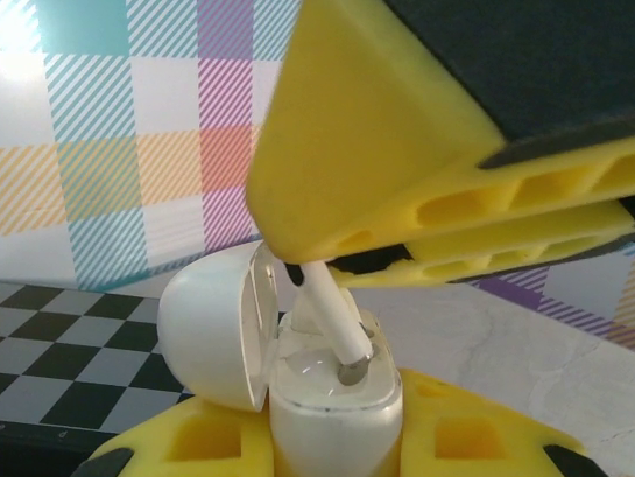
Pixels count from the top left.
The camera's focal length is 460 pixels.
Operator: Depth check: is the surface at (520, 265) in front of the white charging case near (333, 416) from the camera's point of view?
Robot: no
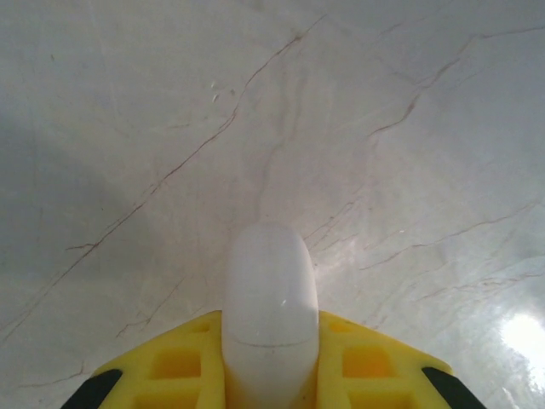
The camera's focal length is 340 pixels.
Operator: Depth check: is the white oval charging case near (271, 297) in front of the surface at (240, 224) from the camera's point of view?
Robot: yes
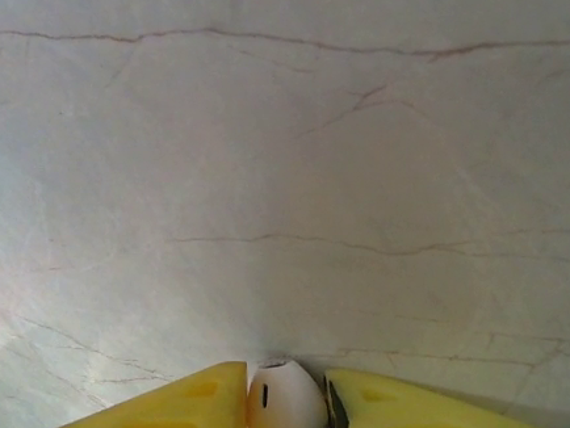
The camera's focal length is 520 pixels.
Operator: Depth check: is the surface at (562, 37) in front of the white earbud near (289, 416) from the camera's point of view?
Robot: yes
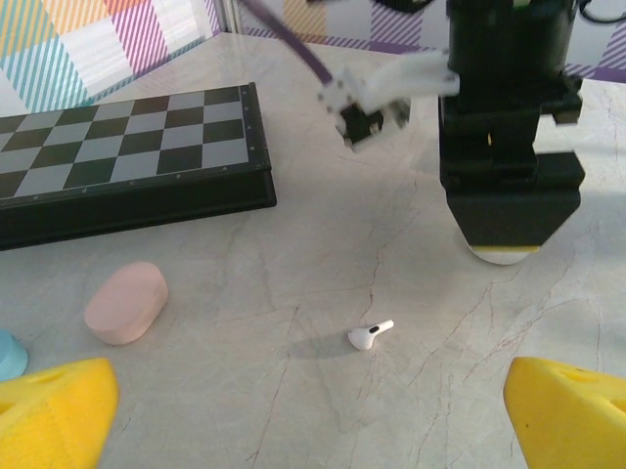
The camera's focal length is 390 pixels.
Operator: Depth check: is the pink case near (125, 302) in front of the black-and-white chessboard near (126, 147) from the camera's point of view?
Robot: yes
